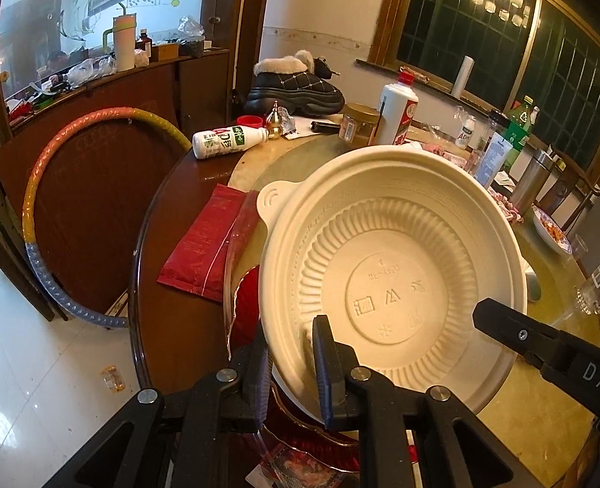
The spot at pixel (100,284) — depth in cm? 90.1 cm
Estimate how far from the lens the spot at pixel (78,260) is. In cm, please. 76.5 cm
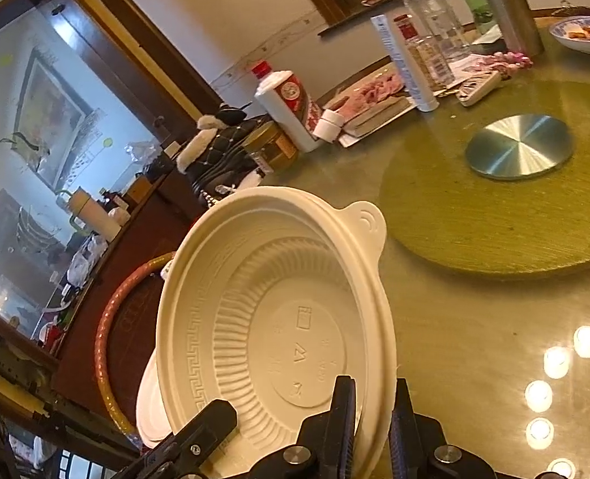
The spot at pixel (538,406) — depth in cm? 16.0 cm
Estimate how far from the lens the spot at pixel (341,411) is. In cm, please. 9.3 cm
